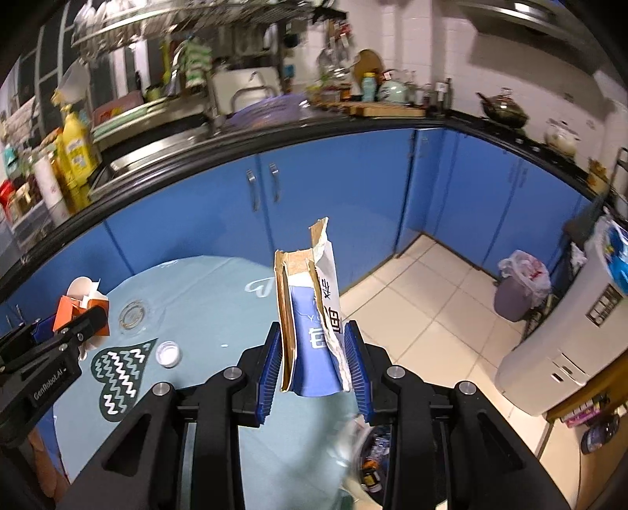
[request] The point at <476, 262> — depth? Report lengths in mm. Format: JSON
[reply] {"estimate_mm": 1205}
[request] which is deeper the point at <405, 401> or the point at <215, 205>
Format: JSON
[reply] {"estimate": "point at <215, 205>"}
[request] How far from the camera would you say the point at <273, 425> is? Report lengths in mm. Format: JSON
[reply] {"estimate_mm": 229}
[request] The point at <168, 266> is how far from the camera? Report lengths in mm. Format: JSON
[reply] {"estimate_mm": 434}
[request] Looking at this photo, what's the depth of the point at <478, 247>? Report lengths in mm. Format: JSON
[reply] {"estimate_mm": 1153}
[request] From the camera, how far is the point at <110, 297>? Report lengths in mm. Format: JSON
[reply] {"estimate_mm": 372}
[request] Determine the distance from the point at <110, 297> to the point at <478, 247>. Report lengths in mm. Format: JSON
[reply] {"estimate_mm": 1593}
